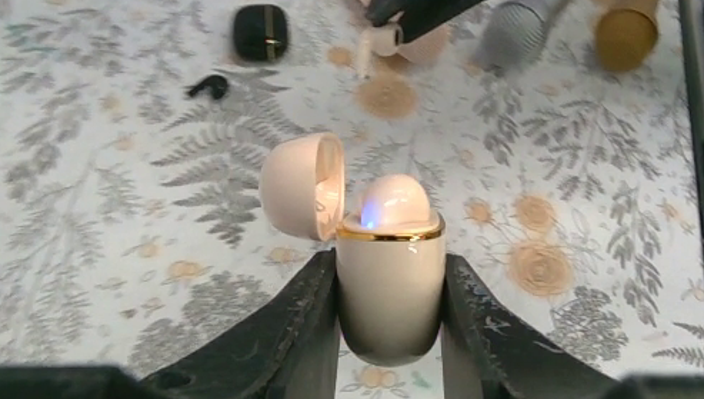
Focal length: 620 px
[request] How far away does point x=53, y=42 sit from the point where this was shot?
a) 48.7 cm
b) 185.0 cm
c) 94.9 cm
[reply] a
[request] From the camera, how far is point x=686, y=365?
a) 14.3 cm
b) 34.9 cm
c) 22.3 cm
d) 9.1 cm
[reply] b
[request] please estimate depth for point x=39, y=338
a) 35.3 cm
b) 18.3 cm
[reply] a
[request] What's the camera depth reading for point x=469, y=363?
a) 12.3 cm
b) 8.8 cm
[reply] b
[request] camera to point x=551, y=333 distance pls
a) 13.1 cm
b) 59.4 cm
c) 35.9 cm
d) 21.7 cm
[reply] c
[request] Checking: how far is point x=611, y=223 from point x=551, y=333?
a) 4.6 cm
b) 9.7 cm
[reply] b
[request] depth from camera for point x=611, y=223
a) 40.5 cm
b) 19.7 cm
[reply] a
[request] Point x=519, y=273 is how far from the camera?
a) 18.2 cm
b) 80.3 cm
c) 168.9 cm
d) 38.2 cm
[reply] d
